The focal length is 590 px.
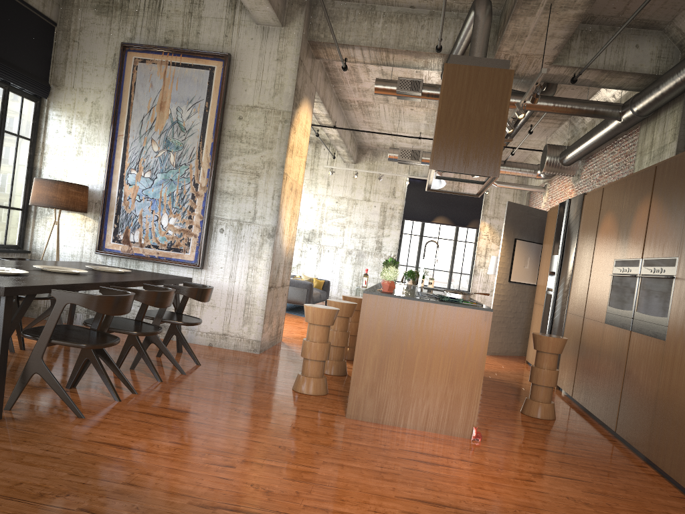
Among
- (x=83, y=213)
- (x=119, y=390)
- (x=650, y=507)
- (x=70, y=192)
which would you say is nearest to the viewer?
(x=650, y=507)

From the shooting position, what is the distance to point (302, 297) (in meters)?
14.7

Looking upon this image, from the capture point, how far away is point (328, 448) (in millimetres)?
4817

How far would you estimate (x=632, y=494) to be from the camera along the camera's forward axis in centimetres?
472

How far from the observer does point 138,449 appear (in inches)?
166

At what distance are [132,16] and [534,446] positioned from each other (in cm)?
795

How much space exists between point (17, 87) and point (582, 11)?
7.45 meters

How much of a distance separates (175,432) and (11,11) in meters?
6.52

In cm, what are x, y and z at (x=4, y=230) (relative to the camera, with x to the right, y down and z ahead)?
(-483, -65, 848)

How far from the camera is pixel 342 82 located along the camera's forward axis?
12738 millimetres

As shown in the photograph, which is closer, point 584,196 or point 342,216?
point 584,196

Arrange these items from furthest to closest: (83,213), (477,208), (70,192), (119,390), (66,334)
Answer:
1. (477,208)
2. (83,213)
3. (70,192)
4. (119,390)
5. (66,334)

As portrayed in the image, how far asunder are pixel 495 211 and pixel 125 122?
13157mm

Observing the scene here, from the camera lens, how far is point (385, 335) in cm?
574

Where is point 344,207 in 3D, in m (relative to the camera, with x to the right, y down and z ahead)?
(0.08, -2.26, 19.62)

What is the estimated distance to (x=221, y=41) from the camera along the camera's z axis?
8.58 m

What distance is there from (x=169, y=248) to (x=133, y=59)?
9.22 feet

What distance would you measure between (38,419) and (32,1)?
6.46 metres

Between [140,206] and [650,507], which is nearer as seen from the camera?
[650,507]

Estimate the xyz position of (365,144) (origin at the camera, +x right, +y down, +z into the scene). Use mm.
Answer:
(743, -4243, 19082)

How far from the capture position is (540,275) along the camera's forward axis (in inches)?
446

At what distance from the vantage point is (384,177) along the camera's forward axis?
1947 cm

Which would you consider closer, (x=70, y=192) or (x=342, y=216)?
(x=70, y=192)
